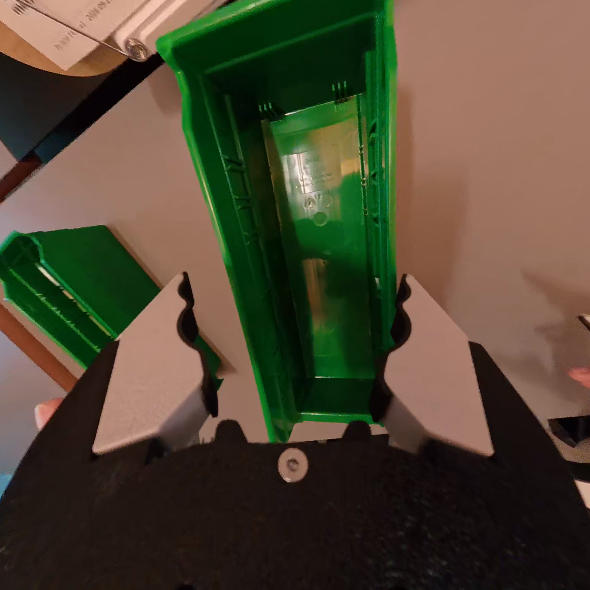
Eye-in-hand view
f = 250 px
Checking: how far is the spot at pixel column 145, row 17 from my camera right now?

About 0.143 m from the camera.

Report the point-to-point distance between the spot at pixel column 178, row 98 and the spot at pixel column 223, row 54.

Close to 0.171 m.

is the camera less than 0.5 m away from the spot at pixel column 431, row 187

yes

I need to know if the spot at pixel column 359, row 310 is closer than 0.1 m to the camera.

no

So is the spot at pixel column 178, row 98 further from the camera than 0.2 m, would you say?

yes

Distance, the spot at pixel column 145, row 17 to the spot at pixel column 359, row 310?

About 0.246 m, straight-line.

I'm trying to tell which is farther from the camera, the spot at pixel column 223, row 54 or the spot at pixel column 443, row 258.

The spot at pixel column 443, row 258 is more distant.

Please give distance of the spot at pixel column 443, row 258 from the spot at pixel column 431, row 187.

Just about 0.079 m.

